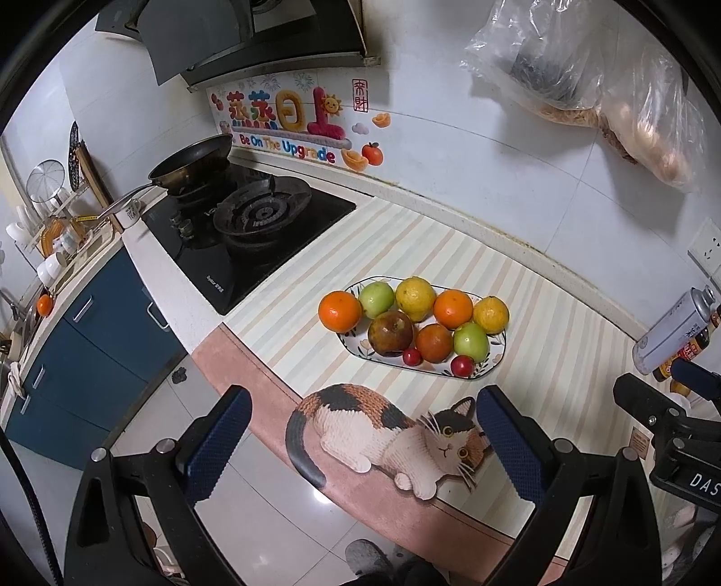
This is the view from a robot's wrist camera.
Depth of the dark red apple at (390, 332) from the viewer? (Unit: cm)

37.6 cm

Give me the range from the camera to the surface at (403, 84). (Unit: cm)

40.5 cm

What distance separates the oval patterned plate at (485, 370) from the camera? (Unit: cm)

37.1 cm

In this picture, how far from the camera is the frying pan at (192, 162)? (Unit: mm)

603 mm

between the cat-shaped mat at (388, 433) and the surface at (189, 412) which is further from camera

the surface at (189, 412)

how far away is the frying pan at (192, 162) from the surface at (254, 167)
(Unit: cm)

27.0 cm

